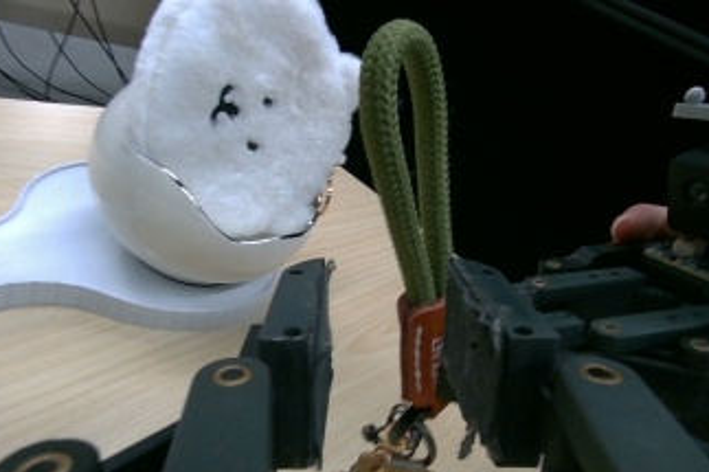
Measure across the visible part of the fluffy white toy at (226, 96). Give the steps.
Actual size: about 12.3 cm
Opposite edges: (139, 54), (343, 153)
Apparent size = sqrt((343 - 139)^2 + (153 - 54)^2) = 227 px
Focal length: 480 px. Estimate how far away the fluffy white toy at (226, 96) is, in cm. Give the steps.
Distance from the camera = focal length * actual size / apparent size = 480 * 12.3 / 227 = 26.0 cm
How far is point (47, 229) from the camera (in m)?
0.272
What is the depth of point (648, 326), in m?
0.134
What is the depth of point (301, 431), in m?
0.078
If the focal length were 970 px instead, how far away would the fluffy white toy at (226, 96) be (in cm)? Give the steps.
Distance from the camera = focal length * actual size / apparent size = 970 * 12.3 / 227 = 52.6 cm
